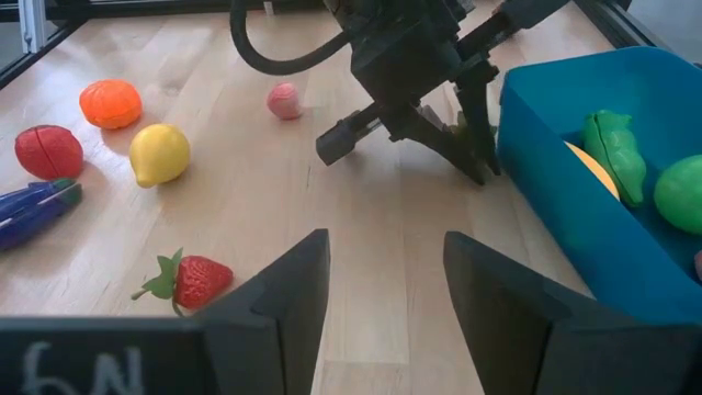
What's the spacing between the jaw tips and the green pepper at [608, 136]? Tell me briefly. 0.234 metres away.
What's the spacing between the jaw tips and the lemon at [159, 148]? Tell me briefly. 0.237 metres away.
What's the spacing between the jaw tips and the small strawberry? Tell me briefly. 0.149 metres away.
